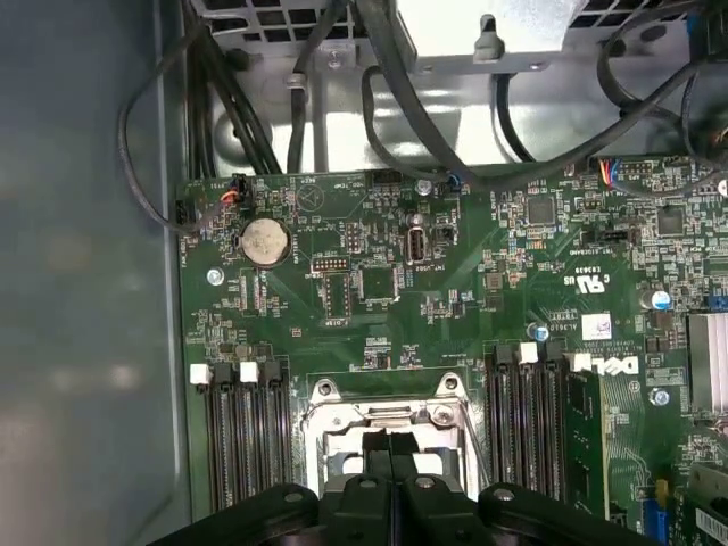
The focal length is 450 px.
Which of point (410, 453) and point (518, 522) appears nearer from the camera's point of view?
point (518, 522)

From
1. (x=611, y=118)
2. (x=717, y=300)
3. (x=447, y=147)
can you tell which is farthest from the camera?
(x=611, y=118)

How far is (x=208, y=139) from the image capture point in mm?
219

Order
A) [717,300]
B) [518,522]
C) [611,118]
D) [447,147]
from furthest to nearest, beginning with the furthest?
[611,118] → [717,300] → [447,147] → [518,522]

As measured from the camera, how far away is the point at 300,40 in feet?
0.68

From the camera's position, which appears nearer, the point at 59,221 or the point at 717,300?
the point at 59,221

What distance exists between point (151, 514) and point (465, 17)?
20.2 cm

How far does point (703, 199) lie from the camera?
0.20 metres

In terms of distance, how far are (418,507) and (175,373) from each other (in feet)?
0.45

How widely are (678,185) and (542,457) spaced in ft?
0.45

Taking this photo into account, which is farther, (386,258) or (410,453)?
(386,258)

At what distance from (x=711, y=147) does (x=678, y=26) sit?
6.4 cm

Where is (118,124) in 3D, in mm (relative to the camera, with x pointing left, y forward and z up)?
(89, 161, 56)

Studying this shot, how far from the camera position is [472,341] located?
20.3 centimetres

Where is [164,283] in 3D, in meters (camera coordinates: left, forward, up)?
(0.087, 0.194, -0.002)

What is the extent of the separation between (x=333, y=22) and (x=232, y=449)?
0.632 ft

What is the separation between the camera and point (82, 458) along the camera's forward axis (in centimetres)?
13.4

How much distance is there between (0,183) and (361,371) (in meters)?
0.14

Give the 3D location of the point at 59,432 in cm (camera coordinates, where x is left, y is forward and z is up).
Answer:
(8.5, 12.4, -4.3)

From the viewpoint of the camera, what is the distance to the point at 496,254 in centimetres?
20.3

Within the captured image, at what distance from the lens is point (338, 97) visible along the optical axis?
0.22 m

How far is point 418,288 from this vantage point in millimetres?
203

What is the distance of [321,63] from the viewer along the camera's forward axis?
8.51 inches
